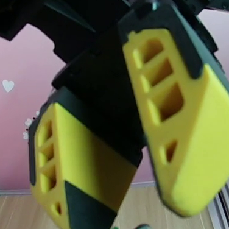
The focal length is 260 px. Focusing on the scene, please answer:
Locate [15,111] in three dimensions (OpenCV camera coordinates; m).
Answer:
(-0.275, -0.012, 0.673)

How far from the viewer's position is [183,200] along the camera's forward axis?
60 millimetres

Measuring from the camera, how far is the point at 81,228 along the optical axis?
87 mm

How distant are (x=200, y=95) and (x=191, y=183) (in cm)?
2.3

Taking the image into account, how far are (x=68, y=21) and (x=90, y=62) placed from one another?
2.5cm

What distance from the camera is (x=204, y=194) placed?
0.062 meters

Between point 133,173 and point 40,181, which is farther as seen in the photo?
point 133,173

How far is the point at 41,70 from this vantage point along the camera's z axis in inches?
24.45

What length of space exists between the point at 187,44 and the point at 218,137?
31 mm

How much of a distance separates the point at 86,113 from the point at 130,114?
24mm

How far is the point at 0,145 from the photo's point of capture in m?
0.725

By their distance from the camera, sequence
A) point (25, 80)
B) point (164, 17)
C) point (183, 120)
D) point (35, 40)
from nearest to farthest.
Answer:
point (183, 120)
point (164, 17)
point (35, 40)
point (25, 80)

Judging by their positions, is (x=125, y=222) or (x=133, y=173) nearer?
(x=133, y=173)

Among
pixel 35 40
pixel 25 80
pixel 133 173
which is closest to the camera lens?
pixel 133 173

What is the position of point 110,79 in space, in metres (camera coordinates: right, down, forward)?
(-0.002, -0.018, 0.128)

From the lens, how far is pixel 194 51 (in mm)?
73

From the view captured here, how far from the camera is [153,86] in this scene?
86mm

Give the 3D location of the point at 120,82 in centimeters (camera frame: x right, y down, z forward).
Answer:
(0.3, -1.6, 12.8)

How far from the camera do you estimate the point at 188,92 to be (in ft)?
0.226

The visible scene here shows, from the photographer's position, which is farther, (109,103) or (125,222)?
(125,222)

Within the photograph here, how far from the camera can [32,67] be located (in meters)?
0.619

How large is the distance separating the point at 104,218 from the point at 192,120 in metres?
0.059
